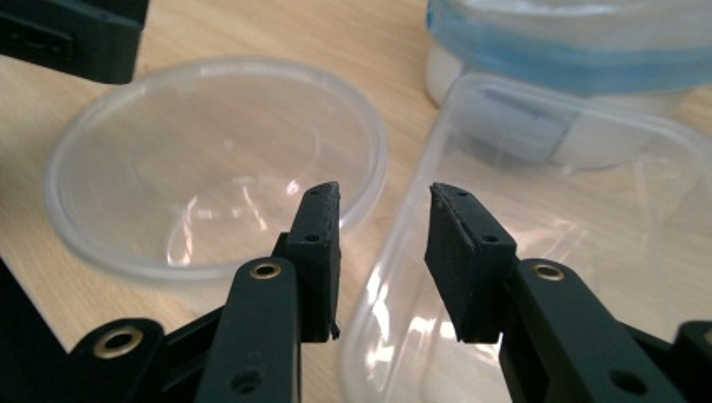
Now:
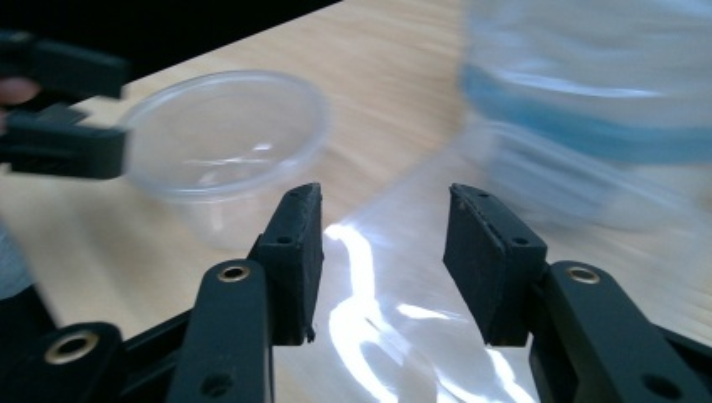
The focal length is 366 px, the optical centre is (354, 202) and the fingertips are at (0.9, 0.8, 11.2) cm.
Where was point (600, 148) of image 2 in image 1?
[562, 78]
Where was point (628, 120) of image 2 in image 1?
[591, 42]
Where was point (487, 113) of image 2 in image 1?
[452, 48]
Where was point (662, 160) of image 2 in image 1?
[621, 89]
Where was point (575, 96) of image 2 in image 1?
[537, 18]
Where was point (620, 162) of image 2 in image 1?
[581, 93]
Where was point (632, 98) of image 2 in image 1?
[594, 16]
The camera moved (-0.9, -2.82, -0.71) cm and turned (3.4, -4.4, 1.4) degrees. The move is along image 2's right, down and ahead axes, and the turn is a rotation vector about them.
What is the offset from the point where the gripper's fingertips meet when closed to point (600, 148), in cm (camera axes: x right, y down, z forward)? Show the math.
Same point in image 1: (562, 78)
Lens distortion: small
Corrected for the turn = (562, 78) rotated by (-3.4, 4.4, -1.4) degrees = (593, 91)
Shift in y = 91 - 148 = -57 px
Pixels from centre = 91 - 202 = -111 px
Depth = (focal length * move down - pixels from centre * move ahead) / shift = (366 * (-2.82) - (-111) * (-0.71)) / (-57) = (-1032.12 - 78.81) / (-57) = -1110.93 / (-57) = 19.5 cm
Right of the camera = (x - centre x) * depth / focal length = (600 - 354) * 19.5 / 366 = 13.1 cm
Down from the camera = (y - centre y) * depth / focal length = (148 - 202) * 19.5 / 366 = -2.9 cm
From the fingertips = (right, down, depth) - fingertips = (13.1, -2.9, 19.5) - (0.9, 0.8, 11.2) = (12.2, -3.7, 8.3) cm
Between the fingers? no
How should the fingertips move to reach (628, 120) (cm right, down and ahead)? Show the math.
Same point in image 1: (591, 42)
Lens distortion: small
Corrected for the turn = (591, 42) rotated by (-3.4, 4.4, -1.4) degrees = (622, 53)
Shift in y = 53 - 120 = -67 px
Pixels from centre = 53 - 202 = -149 px
Depth = (focal length * move down - pixels from centre * move ahead) / shift = (366 * (-2.82) - (-149) * (-0.71)) / (-67) = (-1032.12 - 105.79) / (-67) = -1137.91 / (-67) = 17.0 cm
Right of the camera ≈ 12.9 cm
Down from the camera ≈ -3.9 cm
From the fingertips = (right, down, depth) - fingertips = (12.9, -3.9, 17.0) - (0.9, 0.8, 11.2) = (12.0, -4.7, 5.8) cm
Between the fingers? no
